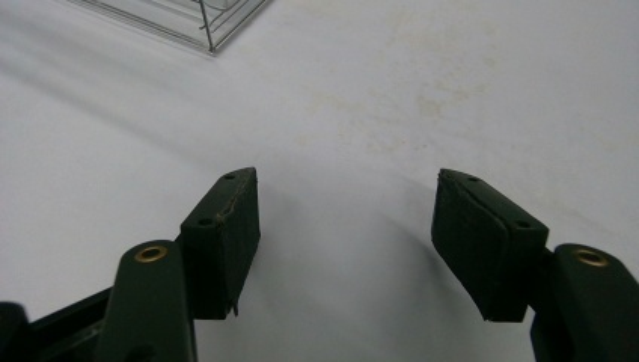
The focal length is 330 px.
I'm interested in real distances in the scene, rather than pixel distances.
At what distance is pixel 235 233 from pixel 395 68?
126 millimetres

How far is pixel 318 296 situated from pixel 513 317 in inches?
2.17

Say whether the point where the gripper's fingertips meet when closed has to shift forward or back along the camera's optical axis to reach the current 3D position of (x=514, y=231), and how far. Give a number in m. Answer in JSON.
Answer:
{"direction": "back", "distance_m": 0.047}

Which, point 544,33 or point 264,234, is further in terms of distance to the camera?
point 544,33

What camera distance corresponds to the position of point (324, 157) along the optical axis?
13.4 centimetres

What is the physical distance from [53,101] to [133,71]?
0.035 metres

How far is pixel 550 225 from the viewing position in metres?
0.112

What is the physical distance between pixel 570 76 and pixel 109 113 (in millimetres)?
225

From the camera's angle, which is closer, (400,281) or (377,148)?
(400,281)

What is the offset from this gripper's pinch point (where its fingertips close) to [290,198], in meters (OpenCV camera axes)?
(-0.020, 0.000, 0.011)

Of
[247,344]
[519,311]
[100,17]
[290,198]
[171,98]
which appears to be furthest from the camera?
[100,17]

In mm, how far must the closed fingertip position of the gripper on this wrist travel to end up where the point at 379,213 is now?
18

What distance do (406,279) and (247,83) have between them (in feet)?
0.359

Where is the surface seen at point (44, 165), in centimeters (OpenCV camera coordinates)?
(-10.5, -0.6, 12.4)

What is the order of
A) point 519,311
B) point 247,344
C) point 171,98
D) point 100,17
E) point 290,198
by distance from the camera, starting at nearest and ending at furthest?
point 519,311, point 247,344, point 290,198, point 171,98, point 100,17

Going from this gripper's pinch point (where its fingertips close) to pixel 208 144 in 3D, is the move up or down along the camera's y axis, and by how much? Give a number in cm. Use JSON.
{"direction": "up", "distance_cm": 2.2}

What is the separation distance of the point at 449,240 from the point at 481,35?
0.148 m

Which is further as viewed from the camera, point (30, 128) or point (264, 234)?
point (30, 128)

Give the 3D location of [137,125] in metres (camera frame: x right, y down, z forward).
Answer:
(-0.076, -0.023, 0.136)

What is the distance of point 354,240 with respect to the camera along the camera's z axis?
11.6 cm

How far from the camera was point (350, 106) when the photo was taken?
0.149 meters

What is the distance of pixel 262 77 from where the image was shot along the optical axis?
156 millimetres

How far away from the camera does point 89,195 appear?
0.119m

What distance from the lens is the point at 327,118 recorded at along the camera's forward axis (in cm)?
14.5

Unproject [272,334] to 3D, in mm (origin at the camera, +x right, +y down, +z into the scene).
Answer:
(-14, 47, 99)

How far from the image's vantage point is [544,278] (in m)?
0.064

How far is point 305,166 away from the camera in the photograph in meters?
0.131
